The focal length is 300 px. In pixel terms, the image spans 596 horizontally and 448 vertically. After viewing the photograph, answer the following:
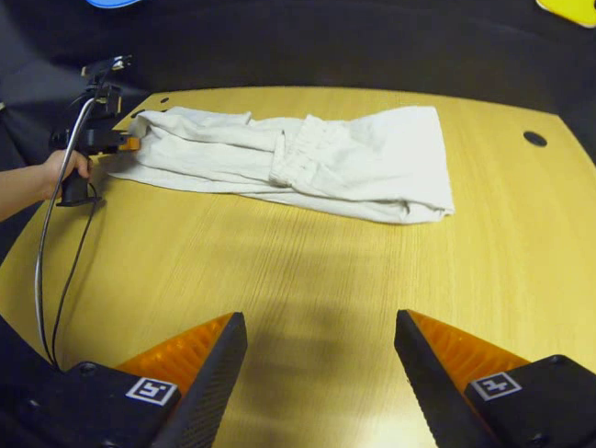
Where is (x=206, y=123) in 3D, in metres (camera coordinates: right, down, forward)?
(-0.205, -0.243, 0.587)

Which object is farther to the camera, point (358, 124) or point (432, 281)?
point (358, 124)

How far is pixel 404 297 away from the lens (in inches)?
12.94

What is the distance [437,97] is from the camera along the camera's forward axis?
582mm

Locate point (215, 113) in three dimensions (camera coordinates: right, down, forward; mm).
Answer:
(-194, -281, 611)

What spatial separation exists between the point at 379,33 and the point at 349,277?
511mm

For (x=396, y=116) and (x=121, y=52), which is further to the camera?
(x=121, y=52)

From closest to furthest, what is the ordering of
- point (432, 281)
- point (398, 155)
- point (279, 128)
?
point (432, 281) → point (398, 155) → point (279, 128)

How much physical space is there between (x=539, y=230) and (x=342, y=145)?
0.369 meters

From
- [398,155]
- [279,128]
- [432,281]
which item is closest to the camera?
[432,281]

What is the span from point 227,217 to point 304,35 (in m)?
0.442

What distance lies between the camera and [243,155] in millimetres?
506

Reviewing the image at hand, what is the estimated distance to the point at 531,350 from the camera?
24.8 cm

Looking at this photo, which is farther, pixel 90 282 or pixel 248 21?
pixel 248 21

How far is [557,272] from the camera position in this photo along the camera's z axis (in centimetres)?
30.3

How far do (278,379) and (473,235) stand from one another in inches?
13.18

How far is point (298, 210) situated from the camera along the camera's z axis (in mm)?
430

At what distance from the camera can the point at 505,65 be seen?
16.53 inches

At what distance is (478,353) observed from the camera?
95 millimetres

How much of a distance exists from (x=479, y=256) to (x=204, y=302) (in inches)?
14.61

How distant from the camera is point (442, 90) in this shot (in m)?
0.548

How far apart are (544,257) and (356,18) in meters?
0.578

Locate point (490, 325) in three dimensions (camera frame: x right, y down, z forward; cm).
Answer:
(23.1, 15.0, 28.5)
